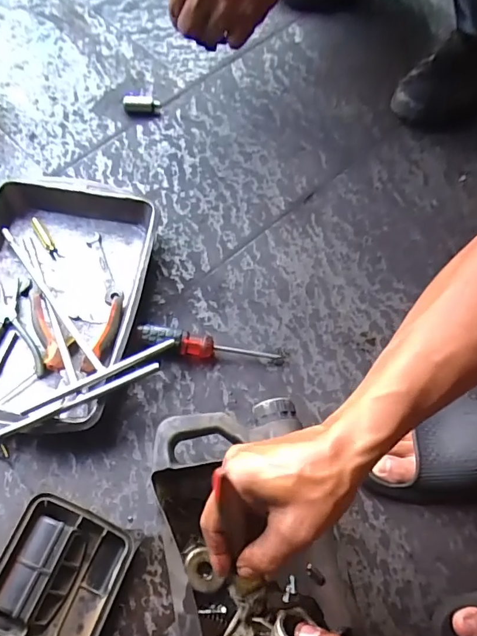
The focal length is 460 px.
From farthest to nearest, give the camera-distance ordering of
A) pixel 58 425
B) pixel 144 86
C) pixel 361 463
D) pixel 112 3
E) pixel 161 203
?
pixel 112 3
pixel 144 86
pixel 161 203
pixel 58 425
pixel 361 463

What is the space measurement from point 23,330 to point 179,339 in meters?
0.211

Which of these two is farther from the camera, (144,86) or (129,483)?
(144,86)

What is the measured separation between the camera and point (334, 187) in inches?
28.51

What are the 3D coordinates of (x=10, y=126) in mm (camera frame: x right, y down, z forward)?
(-370, -305, 753)

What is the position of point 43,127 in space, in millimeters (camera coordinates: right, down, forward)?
(-316, -301, 754)

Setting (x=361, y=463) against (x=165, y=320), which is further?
(x=165, y=320)

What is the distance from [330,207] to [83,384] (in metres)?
0.433

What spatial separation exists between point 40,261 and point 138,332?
19.1 centimetres

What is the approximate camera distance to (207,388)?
0.566 meters

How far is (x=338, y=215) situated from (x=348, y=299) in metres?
0.136

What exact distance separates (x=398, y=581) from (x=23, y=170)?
2.465 feet

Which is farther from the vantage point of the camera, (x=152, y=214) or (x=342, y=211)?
(x=342, y=211)

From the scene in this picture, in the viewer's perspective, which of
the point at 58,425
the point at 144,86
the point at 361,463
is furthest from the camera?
the point at 144,86

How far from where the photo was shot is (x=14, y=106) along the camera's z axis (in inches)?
30.74

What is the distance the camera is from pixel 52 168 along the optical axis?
2.354 ft

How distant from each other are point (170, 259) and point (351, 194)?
282 mm

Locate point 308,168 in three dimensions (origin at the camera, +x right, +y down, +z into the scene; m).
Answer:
(0.099, -0.214, 0.735)

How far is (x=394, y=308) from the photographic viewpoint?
63.7 cm

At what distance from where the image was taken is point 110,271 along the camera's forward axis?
62.9 cm

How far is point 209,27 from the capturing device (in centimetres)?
50.4

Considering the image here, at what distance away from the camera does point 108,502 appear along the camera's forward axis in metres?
0.490

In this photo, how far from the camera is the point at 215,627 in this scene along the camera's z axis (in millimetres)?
422
